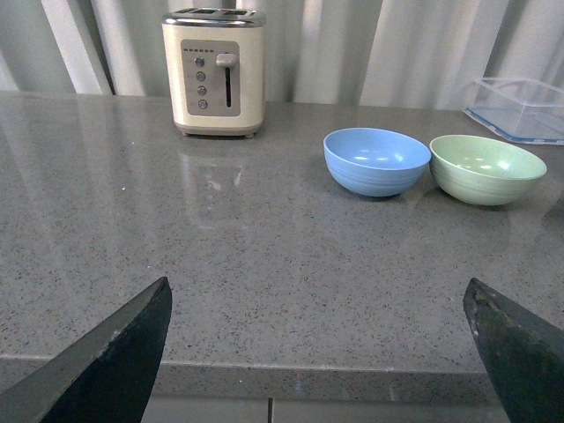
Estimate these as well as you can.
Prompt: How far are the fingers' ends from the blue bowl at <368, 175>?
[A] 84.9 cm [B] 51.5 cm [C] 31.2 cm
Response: [C] 31.2 cm

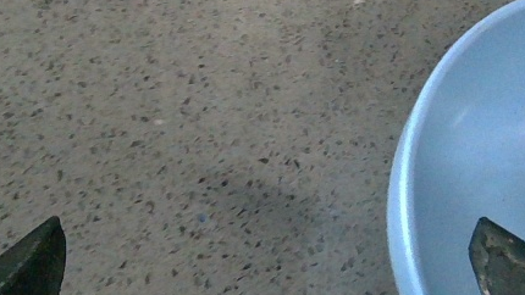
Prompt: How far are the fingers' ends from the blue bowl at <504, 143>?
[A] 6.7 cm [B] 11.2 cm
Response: [B] 11.2 cm

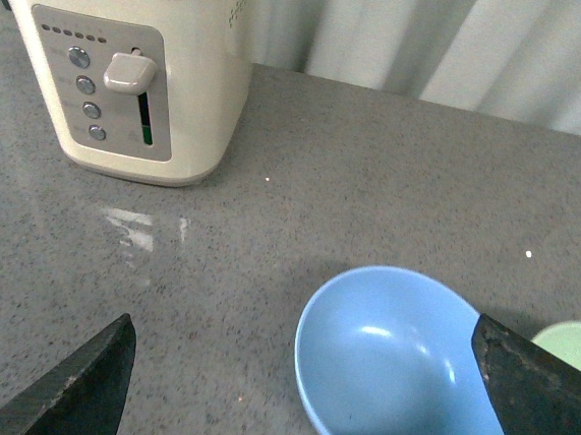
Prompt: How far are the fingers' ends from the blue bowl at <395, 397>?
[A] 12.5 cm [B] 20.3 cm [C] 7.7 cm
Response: [B] 20.3 cm

